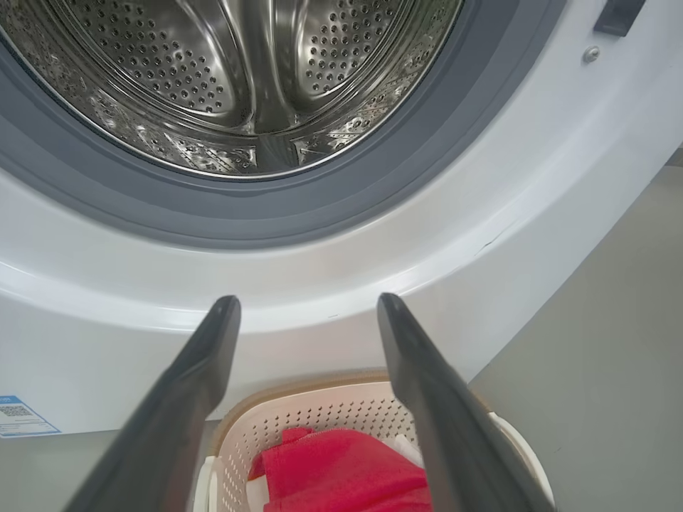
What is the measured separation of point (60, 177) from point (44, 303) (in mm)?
102

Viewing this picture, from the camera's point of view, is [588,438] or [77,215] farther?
[588,438]

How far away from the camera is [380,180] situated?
0.240m

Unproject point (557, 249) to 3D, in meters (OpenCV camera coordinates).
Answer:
(0.182, -0.006, 0.310)

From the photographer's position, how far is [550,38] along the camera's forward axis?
0.195 metres

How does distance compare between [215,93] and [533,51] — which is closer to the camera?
[533,51]

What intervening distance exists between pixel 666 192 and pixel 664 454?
86.3 centimetres

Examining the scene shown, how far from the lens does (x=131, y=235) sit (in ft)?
0.732

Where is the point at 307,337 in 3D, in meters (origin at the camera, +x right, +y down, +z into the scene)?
(-0.032, 0.076, 0.325)

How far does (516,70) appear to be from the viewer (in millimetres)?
200

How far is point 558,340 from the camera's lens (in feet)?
2.111

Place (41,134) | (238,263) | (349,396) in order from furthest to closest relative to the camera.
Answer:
(349,396) > (238,263) > (41,134)

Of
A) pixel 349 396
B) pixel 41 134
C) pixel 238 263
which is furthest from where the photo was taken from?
pixel 349 396

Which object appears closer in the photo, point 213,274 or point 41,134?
point 41,134

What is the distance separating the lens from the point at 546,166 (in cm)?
25.4

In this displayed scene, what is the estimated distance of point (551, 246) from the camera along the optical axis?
30.5 cm

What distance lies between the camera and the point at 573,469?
0.488 metres

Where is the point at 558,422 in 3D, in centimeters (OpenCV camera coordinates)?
(31.5, 24.2, 53.4)

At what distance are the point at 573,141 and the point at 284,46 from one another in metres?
0.411

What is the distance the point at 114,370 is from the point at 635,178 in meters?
0.454

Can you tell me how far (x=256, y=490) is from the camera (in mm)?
352

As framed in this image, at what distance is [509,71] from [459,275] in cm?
15.9

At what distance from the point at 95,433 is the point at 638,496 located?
707 mm
